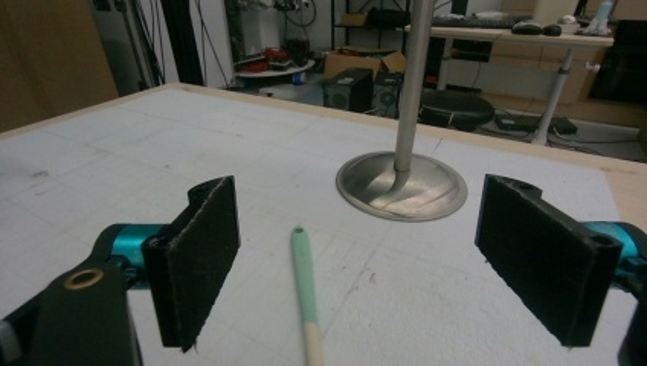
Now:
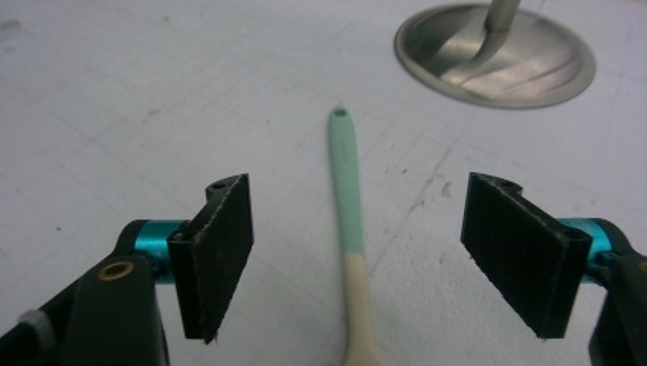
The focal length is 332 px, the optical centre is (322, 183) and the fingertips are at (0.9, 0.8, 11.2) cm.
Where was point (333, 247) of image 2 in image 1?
[296, 321]
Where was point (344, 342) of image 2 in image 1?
out of view
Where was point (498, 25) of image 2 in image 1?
[401, 166]
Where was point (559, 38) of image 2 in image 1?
[445, 174]
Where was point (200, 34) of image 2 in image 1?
[194, 177]
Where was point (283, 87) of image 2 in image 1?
[258, 214]
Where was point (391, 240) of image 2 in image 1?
[336, 314]
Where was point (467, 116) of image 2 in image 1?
[386, 228]
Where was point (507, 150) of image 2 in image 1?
[413, 249]
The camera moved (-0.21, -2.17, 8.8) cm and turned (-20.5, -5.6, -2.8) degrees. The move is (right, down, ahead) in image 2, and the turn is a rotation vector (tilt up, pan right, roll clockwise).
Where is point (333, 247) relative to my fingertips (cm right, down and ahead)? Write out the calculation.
Same point in image 1: (296, 321)
Lens distortion: small
Corrected for the turn = (296, 321) rotated by (20.5, 5.6, 2.8) degrees = (326, 194)
Parallax in y = 194 - 247 = -53 px
Pixels from centre = 194 - 183 = 11 px
Depth = (focal length · move down - pixels from centre · move ahead) / parallax = (332 · (-2.17) - 11 · 8.8) / (-53) = (-720.44 - 96.8) / (-53) = -817.24 / (-53) = 15.4 cm
Right of the camera = (x - centre x) · depth / focal length = (333 - 322) · 15.4 / 332 = 0.5 cm
Down from the camera = (y - centre y) · depth / focal length = (247 - 183) · 15.4 / 332 = 3.0 cm
Offset = (right, down, depth) - fingertips = (0.5, 3.0, 15.4) - (0.9, 0.8, 11.2) = (-0.4, 2.2, 4.2) cm
If I closed now, would that point be between the fingertips? no
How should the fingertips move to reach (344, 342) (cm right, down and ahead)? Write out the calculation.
Same point in image 1: out of view, so can't triangulate
Depth by eye ≈ 13.3 cm
Right of the camera = (x - centre x) · depth / focal length = (344 - 322) · 13.3 / 332 = 0.9 cm
Down from the camera = (y - centre y) · depth / focal length = (342 - 183) · 13.3 / 332 = 6.4 cm
Offset = (right, down, depth) - fingertips = (0.9, 6.4, 13.3) - (0.9, 0.8, 11.2) = (0.0, 5.6, 2.1) cm
If I closed now, would that point be between the fingertips? no
